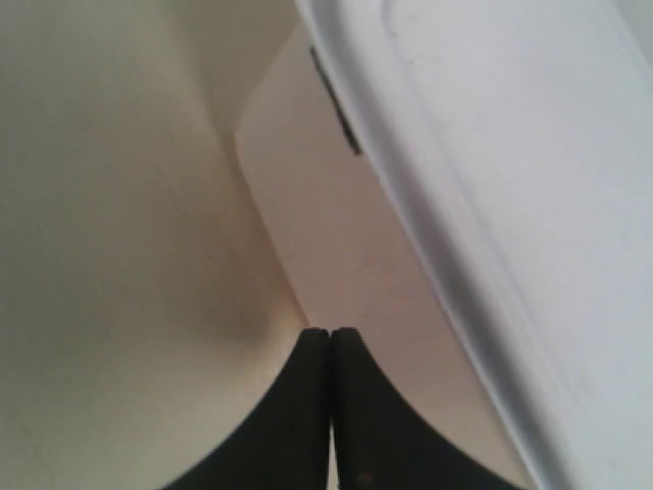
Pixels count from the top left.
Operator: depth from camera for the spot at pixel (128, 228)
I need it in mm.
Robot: 131 mm.
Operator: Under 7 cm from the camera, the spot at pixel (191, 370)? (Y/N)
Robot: N.
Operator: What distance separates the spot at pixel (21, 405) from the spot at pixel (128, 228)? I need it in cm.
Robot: 4.6 cm.
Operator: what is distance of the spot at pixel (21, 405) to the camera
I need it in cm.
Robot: 10.8 cm.
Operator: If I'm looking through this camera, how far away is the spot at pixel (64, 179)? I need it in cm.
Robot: 12.7 cm.
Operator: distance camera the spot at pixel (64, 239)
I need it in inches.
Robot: 4.8 in.
